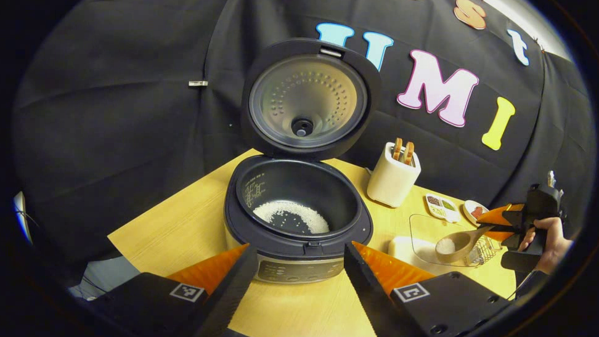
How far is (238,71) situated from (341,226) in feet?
2.836

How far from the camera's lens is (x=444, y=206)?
1.986 ft

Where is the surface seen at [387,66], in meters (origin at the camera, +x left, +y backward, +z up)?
(-0.363, -0.649, 0.468)

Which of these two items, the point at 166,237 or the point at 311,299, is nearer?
the point at 311,299

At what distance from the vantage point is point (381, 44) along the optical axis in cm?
61.4

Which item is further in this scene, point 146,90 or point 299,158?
point 146,90

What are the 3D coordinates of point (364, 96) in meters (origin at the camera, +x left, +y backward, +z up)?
(-0.113, -0.306, 0.140)

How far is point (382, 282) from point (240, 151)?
38.07 inches

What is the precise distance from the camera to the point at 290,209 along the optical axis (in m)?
0.418

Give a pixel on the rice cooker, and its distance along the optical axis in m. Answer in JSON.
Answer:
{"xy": [301, 243], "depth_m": 0.232}

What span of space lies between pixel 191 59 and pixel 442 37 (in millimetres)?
1150

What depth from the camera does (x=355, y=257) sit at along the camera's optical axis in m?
0.118

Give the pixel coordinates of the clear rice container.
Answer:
[421,233]

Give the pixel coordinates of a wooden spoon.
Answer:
(458, 244)

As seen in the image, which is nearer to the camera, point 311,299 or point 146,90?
point 311,299

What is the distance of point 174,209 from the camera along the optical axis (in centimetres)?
38.9

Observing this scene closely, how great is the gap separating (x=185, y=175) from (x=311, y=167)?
2.735 feet

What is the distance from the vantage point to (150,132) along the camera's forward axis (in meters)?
0.640

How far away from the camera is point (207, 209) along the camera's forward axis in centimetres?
42.5

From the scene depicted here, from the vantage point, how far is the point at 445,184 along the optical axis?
28.80 inches
